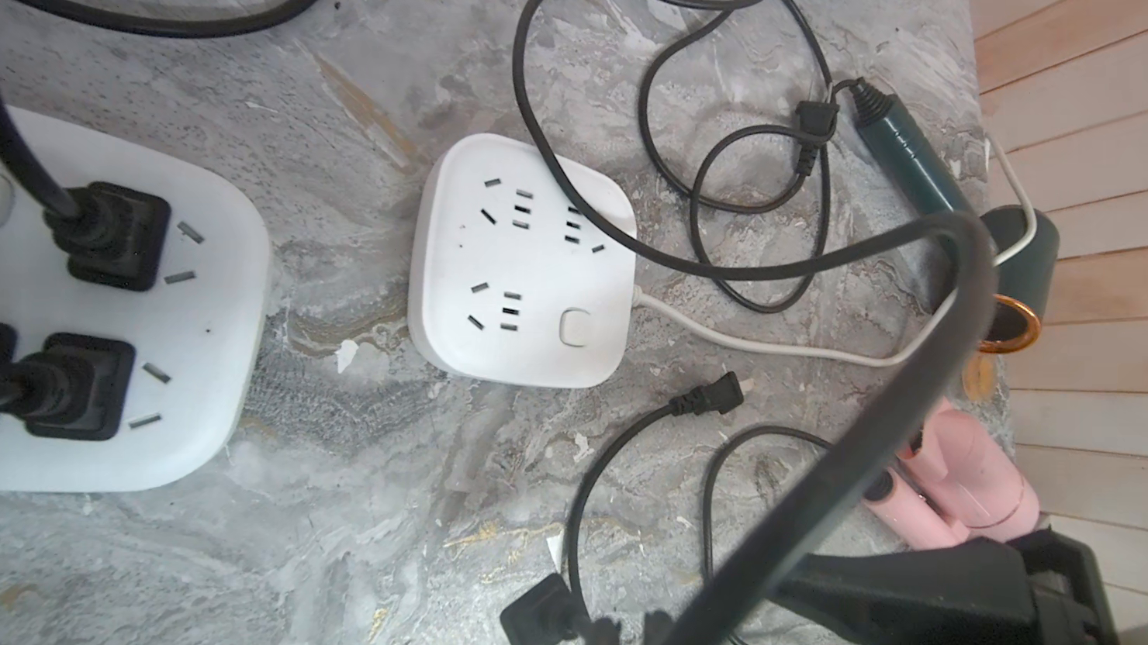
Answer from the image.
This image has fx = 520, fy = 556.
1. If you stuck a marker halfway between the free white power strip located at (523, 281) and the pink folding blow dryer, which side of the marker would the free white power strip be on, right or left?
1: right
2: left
2: left
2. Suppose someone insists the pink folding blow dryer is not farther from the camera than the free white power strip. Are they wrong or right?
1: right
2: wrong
2: wrong
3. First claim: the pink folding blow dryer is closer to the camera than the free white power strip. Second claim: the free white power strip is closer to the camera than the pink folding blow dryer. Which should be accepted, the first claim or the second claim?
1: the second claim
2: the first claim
1: the second claim
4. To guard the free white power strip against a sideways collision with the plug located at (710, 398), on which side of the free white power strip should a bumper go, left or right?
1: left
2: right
2: right
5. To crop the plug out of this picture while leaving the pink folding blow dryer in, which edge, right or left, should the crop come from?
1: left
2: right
1: left
